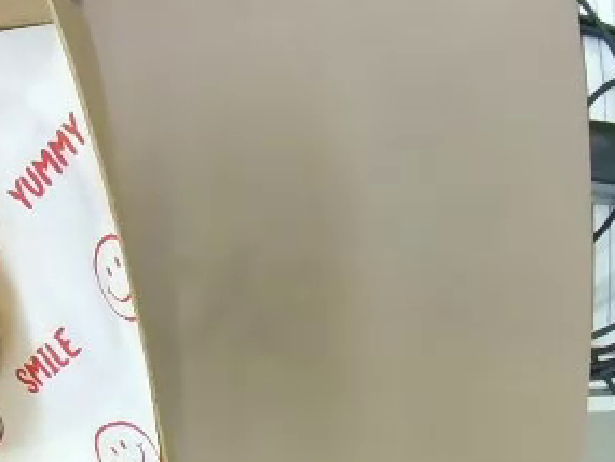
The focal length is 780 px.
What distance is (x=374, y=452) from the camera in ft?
1.326

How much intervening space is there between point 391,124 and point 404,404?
143mm

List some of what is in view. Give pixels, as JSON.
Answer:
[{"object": "brown cardboard box", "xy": [63, 419]}]

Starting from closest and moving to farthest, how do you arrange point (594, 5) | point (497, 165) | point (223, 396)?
point (497, 165)
point (223, 396)
point (594, 5)

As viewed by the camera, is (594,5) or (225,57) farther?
(594,5)

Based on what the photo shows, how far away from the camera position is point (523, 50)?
0.370 m

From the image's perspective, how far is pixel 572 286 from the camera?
382 millimetres

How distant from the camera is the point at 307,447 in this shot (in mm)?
408

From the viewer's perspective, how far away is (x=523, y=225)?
381 mm

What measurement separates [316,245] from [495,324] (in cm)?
10.0

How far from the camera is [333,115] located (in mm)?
385

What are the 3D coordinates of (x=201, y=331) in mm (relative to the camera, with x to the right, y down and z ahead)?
(-55, 53, 406)

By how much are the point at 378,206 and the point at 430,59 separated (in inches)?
3.02

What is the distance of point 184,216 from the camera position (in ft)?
1.310

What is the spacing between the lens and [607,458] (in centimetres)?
121.0

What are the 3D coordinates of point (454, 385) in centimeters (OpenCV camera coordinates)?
(7.7, 7.8, 39.5)

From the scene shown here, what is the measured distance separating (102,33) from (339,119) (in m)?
0.131
